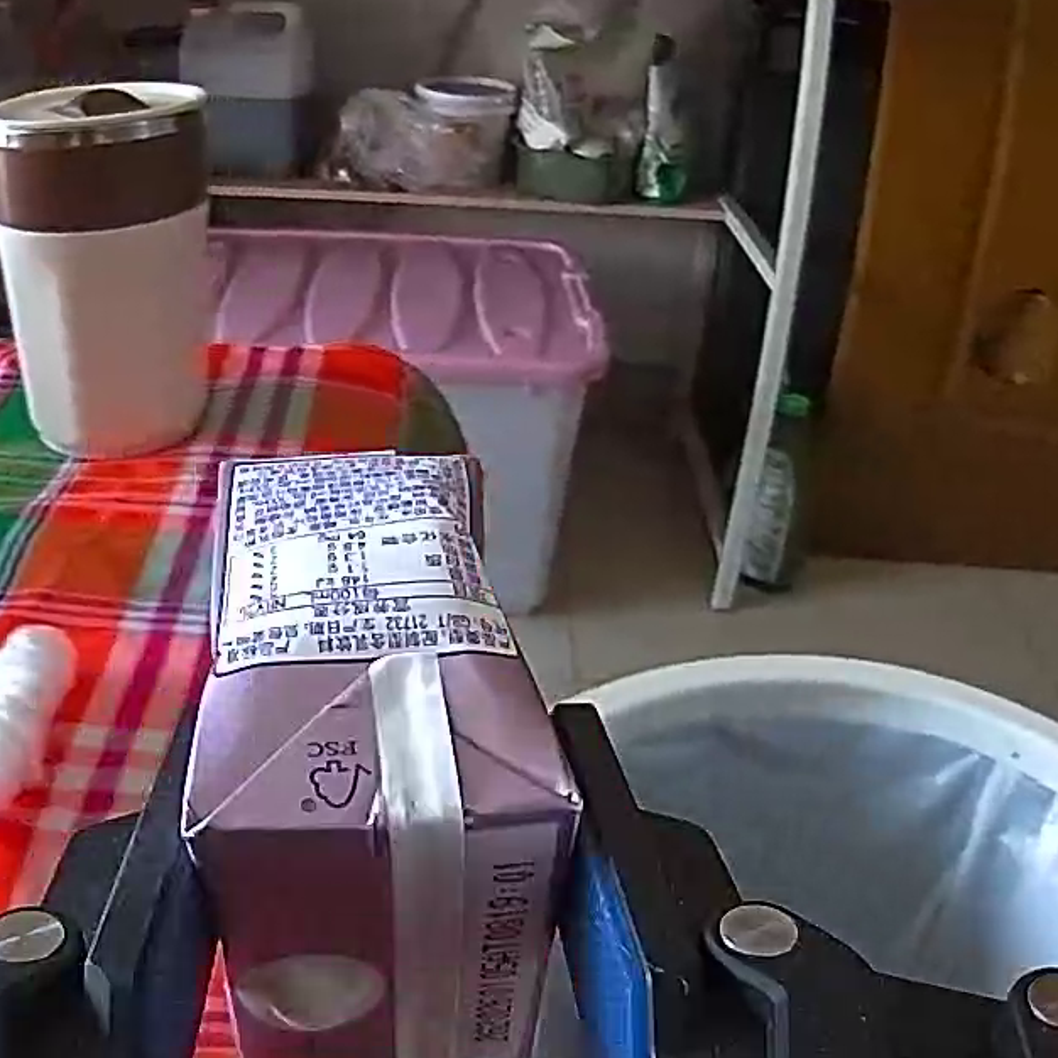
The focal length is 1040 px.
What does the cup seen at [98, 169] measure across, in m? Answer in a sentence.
A grasp on the cup seen at [98, 169] requires a jaw opening of about 0.077 metres.
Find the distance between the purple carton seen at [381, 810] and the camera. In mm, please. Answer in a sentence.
The purple carton seen at [381, 810] sits 89 millimetres from the camera.
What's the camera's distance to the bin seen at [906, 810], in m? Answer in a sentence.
The range from the camera to the bin seen at [906, 810] is 0.283 metres.
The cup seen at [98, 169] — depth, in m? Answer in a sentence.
In camera coordinates, the cup seen at [98, 169] has a depth of 0.342 metres.
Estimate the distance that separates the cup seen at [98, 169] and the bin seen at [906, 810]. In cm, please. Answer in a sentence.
The estimated distance from the bin seen at [906, 810] to the cup seen at [98, 169] is 34.1 centimetres.
